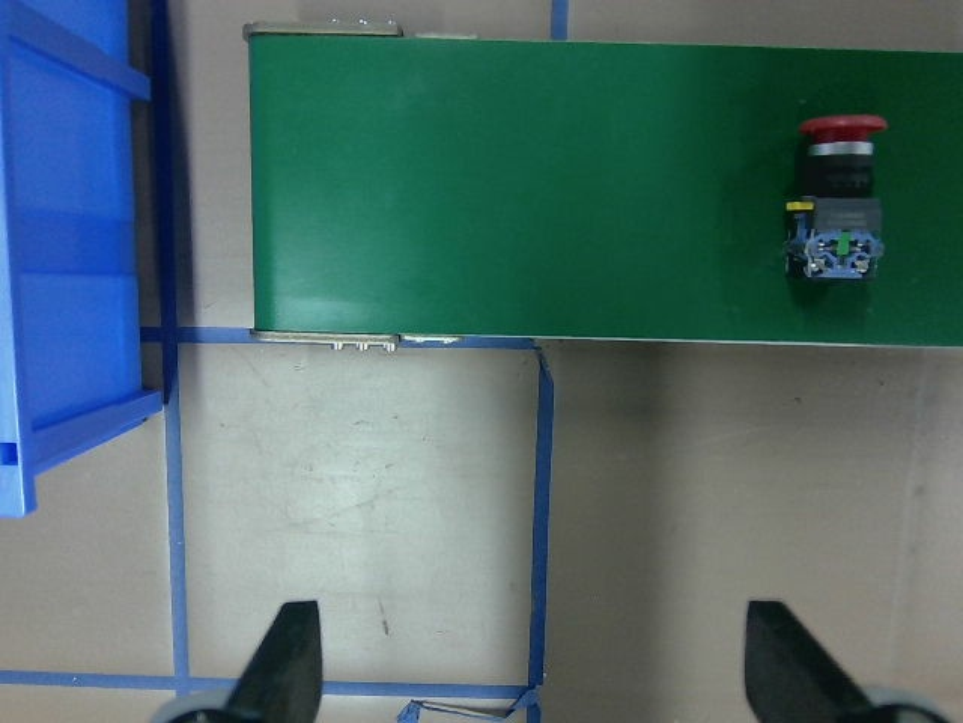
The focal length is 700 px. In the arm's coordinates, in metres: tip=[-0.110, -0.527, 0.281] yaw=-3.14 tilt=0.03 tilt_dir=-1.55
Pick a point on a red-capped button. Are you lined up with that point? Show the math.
Red-capped button: at (828, 128)
Spot straight below the gripper: (508, 415)
Gap right in the picture ≈ 0.160 m
Gap up in the picture ≈ 0.155 m
Picture right, in the arm's axes = (cos(yaw), sin(yaw)) = (cos(-3.14), sin(-3.14)) = (-1.000, -0.002)
Picture up, in the arm's axes = (-sin(yaw), cos(yaw)) = (0.002, -1.000)
Move = gap right × picture right + gap up × picture up = 0.160 × (-1.000, -0.002) + 0.155 × (0.002, -1.000) = (-0.160, -0.155) m
Target = tip + move = (-0.110, -0.527) + (-0.160, -0.155) = (-0.270, -0.682) m
Length of the move = √((-0.160)² + (-0.155)²) = 0.223 m
Lined up (within 0.02 m)? 0.223 ≥ 0.02, so no
